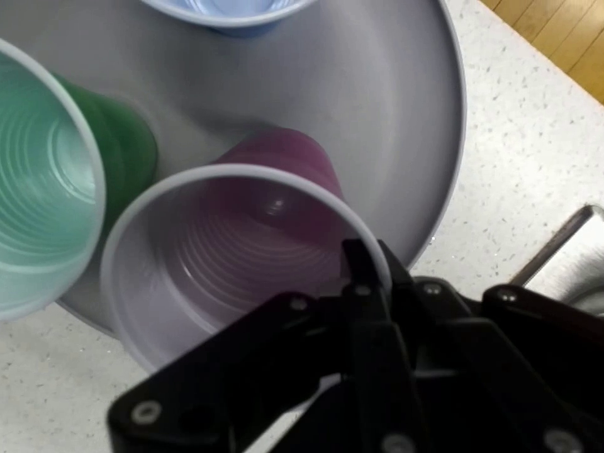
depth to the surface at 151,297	17cm
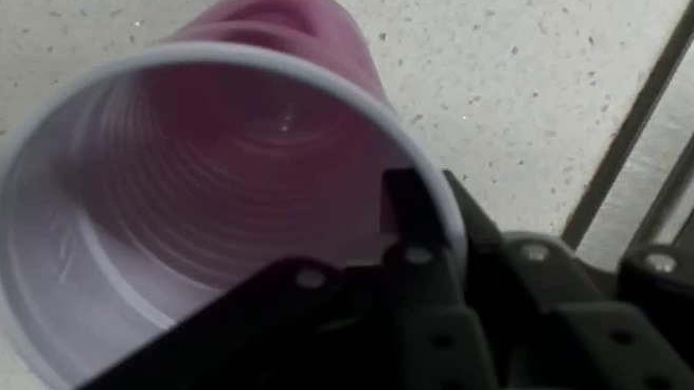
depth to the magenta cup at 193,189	22cm
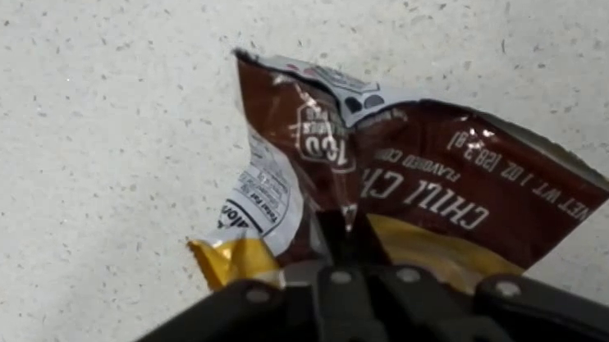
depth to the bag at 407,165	16cm
